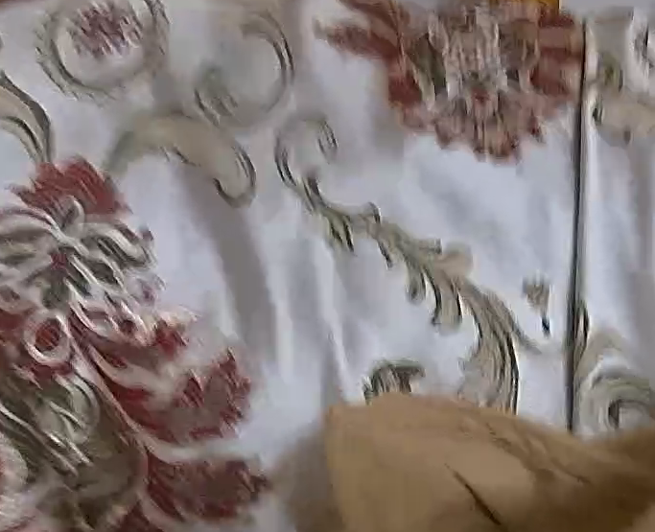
How far is the surface at <297, 498> from where the picture was taken?
Answer:
9.1 inches
How far is the surface at <449, 150> from where the picture was taken?
Answer:
13.5 inches
How far is the surface at <165, 358> from where the picture was taken?
Answer:
10.0 inches
How far is the surface at <450, 340> from where the picture was taken?
Answer:
10.8 inches
How far is the surface at <110, 505> from where the picture was taken?
Answer:
8.2 inches
How far is the surface at <24, 382> from where the picture was taken?
Answer:
8.4 inches
how far away is the surface at <165, 358> from the surface at <449, 150>
Answer:
6.8 inches
How far from the camera would you say the surface at <216, 322> is?
Answer:
10.5 inches
